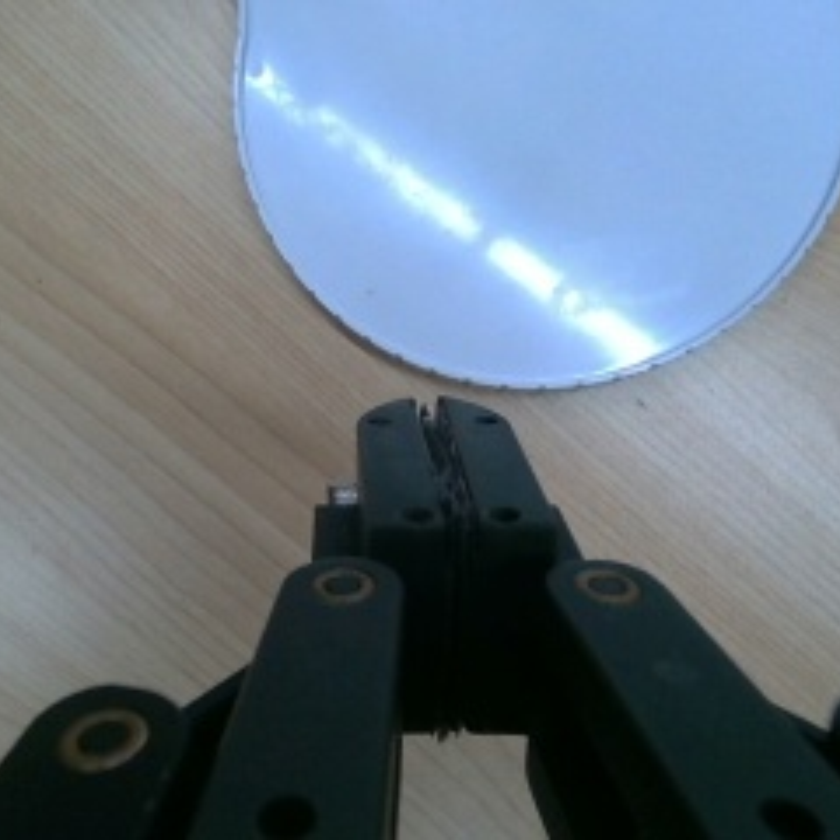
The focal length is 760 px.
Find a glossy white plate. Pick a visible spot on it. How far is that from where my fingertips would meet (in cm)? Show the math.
Where the fingertips would meet: at (422, 463), depth: about 11.2 cm
Glossy white plate: at (547, 173), depth: about 21.0 cm
Ahead = object depth - fingertip depth = 21.0 - 11.2 = 9.8 cm
Right of the fingertips: about 4.2 cm
Down from the fingertips: about -7.4 cm
Straight-line distance = sqrt(ahead^2 + right^2 + down^2) = sqrt(9.8^2 + 4.2^2 + (-7.4)^2) = 13.0 cm
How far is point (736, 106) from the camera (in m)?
0.204
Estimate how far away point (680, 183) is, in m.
0.205
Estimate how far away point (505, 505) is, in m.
0.086
